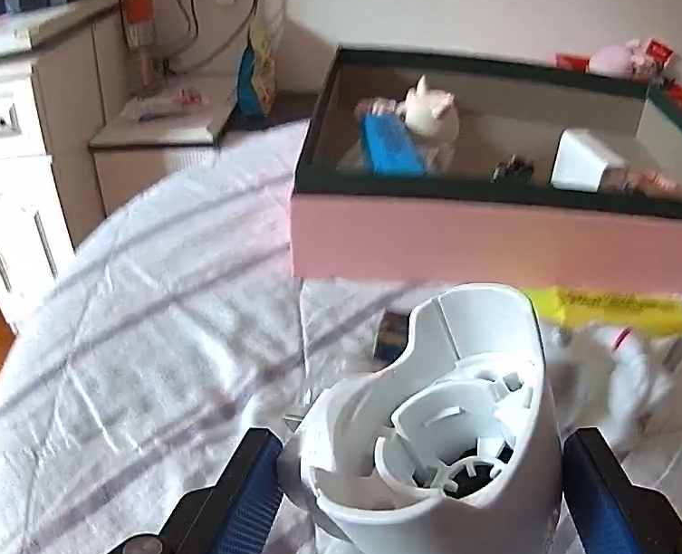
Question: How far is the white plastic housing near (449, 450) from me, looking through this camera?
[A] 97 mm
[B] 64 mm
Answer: A

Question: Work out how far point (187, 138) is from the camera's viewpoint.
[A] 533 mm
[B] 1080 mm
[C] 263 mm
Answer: B

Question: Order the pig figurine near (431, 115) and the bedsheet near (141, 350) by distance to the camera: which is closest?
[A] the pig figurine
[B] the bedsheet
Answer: B

